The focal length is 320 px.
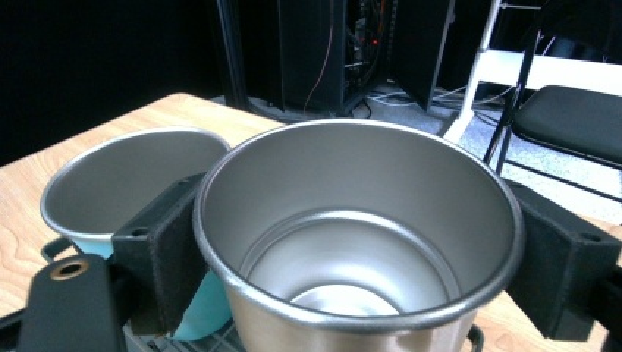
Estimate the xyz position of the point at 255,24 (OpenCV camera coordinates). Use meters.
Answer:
(-0.237, -0.659, 1.381)

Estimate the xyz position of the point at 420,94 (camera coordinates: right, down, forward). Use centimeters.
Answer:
(56.9, -42.0, 165.0)

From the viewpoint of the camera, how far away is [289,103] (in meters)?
1.644

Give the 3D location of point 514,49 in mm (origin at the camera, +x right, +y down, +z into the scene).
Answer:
(1025, -637, 1593)

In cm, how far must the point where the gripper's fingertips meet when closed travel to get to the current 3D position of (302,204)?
1.5

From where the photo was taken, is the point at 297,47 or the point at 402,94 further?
the point at 402,94

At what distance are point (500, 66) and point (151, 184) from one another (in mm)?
1681

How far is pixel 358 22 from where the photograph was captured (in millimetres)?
1819

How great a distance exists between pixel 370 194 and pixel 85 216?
0.144m

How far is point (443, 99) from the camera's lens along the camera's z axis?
1.911 metres

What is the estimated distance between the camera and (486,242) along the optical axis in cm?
8.3

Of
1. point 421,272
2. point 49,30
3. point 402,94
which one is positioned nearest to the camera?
point 421,272

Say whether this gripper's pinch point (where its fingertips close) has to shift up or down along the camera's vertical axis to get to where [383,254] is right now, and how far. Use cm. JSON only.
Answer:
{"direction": "down", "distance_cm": 2.4}

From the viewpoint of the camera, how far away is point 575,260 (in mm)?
60

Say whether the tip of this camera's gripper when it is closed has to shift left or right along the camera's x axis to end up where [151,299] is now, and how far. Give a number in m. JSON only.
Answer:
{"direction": "left", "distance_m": 0.041}

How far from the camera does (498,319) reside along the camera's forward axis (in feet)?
0.827

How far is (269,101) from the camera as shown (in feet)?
5.191

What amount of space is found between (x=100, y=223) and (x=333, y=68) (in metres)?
1.472

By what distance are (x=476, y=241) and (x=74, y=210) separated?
6.82 inches

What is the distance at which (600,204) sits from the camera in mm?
1145

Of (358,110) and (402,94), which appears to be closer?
(358,110)

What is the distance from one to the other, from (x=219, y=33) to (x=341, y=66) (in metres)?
0.569

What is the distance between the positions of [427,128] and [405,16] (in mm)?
615

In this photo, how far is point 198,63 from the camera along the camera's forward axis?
1.619 metres

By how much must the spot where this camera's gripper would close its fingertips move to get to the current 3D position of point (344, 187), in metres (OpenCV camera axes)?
(0.004, -0.002, 0.009)

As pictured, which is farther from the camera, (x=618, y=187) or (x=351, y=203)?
(x=618, y=187)

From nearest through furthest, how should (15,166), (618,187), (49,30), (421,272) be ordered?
(421,272) → (15,166) → (49,30) → (618,187)
